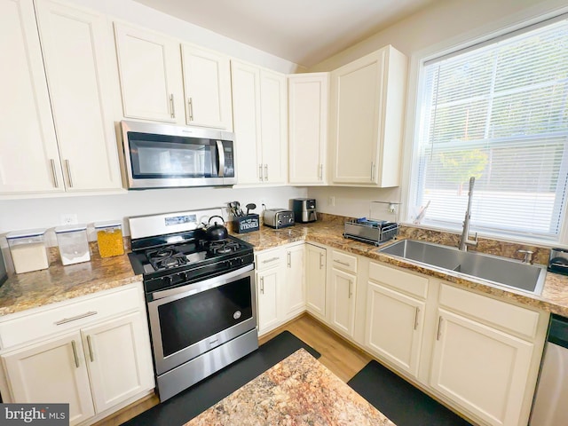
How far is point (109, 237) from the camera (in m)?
1.65
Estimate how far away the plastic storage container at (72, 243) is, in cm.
152.2
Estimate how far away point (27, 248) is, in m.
1.40
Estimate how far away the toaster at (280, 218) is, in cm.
248.0
